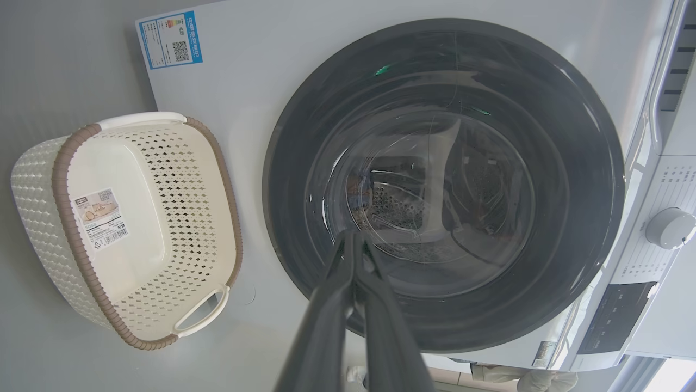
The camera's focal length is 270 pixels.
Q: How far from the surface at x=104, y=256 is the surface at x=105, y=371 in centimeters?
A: 18
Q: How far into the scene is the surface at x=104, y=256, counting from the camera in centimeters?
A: 37
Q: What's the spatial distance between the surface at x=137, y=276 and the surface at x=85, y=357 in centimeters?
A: 13
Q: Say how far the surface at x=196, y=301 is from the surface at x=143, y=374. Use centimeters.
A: 24
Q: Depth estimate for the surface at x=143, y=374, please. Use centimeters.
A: 44
